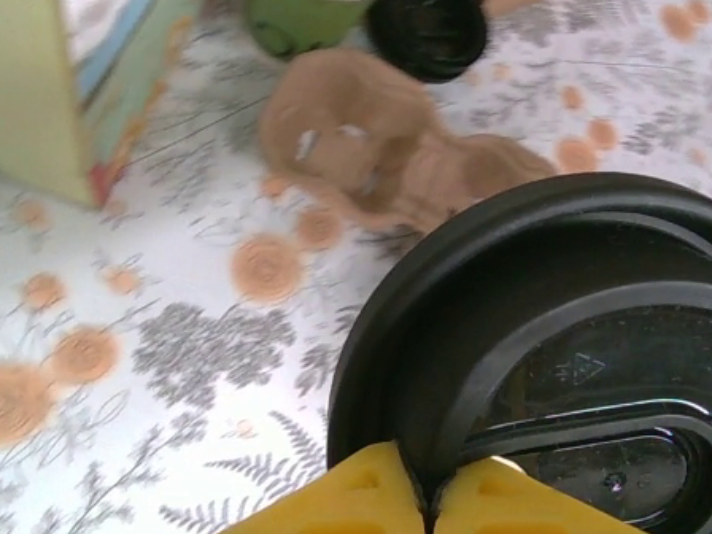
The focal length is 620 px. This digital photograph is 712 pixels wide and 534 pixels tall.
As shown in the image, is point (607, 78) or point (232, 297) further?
point (607, 78)

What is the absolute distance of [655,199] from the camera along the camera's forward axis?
0.087 meters

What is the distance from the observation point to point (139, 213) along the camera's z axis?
363 mm

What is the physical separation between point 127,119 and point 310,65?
4.24 inches

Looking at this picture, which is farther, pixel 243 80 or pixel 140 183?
pixel 243 80

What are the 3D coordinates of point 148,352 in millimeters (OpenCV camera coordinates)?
(-110, 46, 345)

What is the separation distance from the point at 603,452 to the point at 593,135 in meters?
0.444

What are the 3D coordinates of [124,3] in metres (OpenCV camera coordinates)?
(-0.083, -0.095, 0.229)

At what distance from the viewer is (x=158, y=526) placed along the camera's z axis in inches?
12.77

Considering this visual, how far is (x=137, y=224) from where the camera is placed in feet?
1.183

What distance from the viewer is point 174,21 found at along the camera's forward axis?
1.090ft

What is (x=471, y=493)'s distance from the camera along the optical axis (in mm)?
76

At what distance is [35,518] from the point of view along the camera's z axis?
0.310 m

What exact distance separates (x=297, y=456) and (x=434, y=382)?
0.287 meters

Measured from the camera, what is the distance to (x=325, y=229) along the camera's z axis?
1.294 feet

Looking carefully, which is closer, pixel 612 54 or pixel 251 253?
pixel 251 253

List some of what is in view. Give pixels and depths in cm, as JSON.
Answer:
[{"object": "green cup", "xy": [286, 19], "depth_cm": 35.5}, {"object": "glossy black plastic lid", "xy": [603, 385], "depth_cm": 8.9}, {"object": "brown moulded-pulp carrier tray", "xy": [388, 162], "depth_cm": 40.4}]

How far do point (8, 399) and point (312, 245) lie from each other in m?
0.177
